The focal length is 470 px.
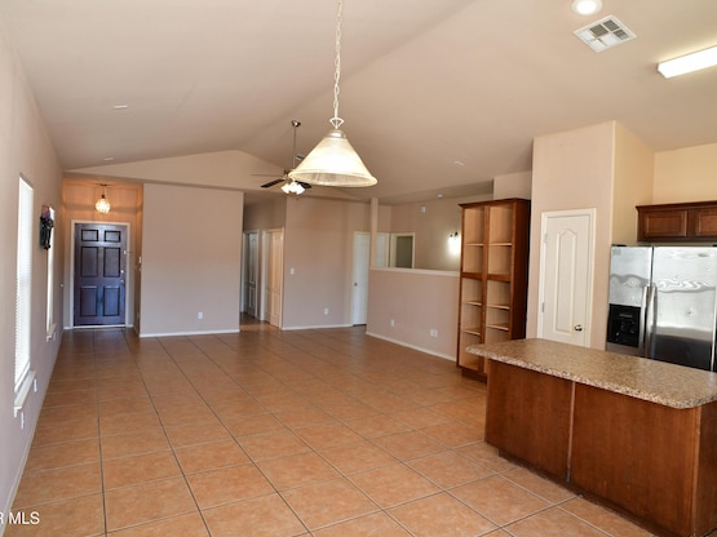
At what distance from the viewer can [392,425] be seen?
13.6ft

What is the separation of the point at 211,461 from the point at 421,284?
4.83 metres

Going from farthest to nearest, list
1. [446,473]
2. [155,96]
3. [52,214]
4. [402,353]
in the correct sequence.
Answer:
[402,353] → [52,214] → [155,96] → [446,473]

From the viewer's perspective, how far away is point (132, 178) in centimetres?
731

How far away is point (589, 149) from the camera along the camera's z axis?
14.6 ft

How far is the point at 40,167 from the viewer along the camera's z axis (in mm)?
4053

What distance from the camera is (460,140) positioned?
5.55 metres

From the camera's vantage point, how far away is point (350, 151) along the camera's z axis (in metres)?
2.59

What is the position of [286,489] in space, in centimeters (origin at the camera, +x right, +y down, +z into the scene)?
(-45, 139, 297)

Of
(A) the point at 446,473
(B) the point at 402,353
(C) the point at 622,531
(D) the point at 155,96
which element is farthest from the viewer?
(B) the point at 402,353

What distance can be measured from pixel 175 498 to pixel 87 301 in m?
7.18

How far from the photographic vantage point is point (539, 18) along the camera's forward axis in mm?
3214

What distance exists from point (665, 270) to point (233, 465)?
3.69m

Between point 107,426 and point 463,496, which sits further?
point 107,426

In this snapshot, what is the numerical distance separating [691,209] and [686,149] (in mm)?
666

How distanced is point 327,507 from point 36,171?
3378mm

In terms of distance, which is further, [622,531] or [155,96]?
[155,96]

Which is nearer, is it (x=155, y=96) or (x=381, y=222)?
(x=155, y=96)

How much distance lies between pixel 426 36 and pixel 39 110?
10.3 ft

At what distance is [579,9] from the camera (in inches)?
117

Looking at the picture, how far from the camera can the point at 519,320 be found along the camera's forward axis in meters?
5.63

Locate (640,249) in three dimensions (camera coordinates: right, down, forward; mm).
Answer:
(2409, -161, 4019)

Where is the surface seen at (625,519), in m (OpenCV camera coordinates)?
(1.55, 1.45, 2.73)
